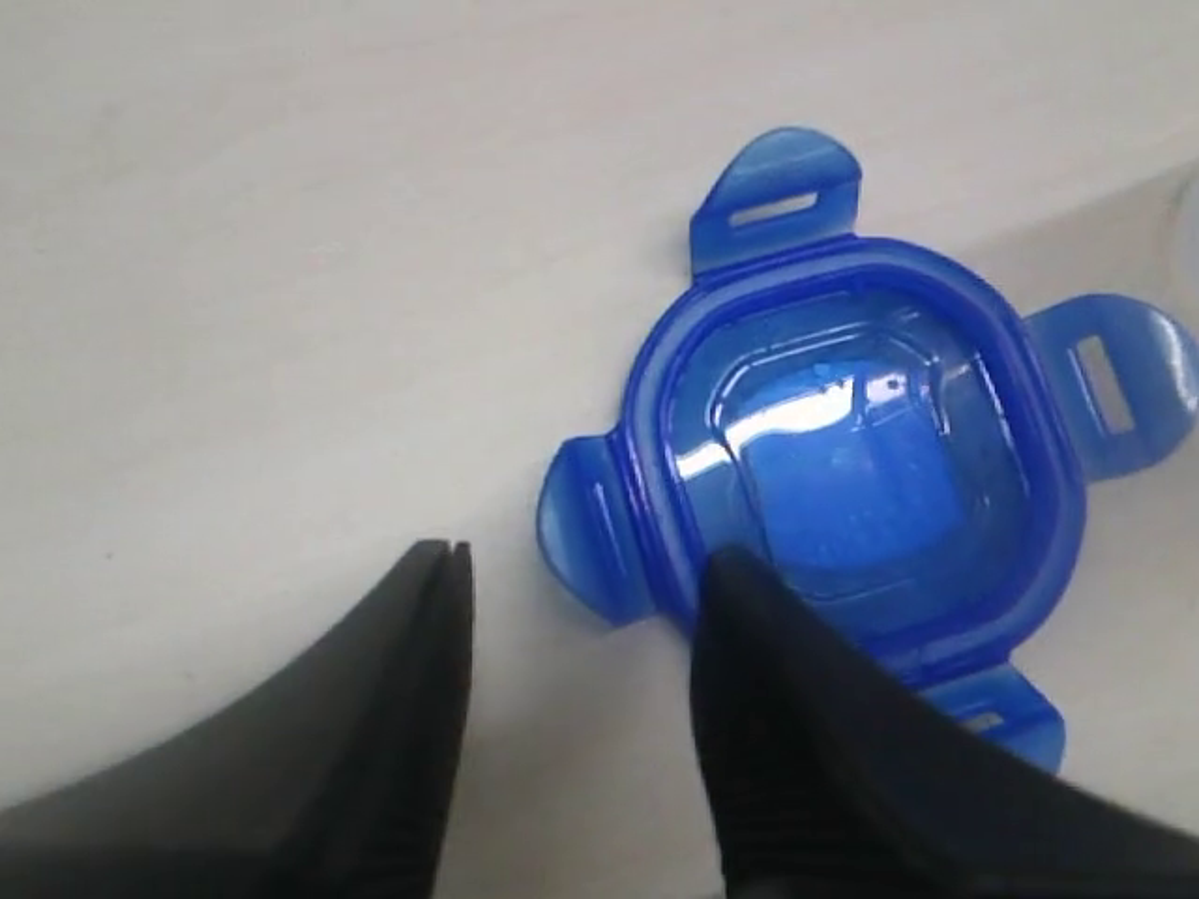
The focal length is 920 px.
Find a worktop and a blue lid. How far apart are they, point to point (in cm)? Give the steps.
Worktop: pixel (283, 223), depth ≈ 18.8 cm
Blue lid: pixel (853, 450), depth ≈ 17.7 cm
Offset in the image plane ≈ 12.2 cm
Depth offset = 18.8 − 17.7 = 1.1 cm
Total distance = √(offset in the image plane² + depth offset²) = √(12.2² + 1.1²) = 12.2 cm
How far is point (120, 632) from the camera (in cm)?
17.0
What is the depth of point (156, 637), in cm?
17.0
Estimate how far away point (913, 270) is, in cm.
18.0
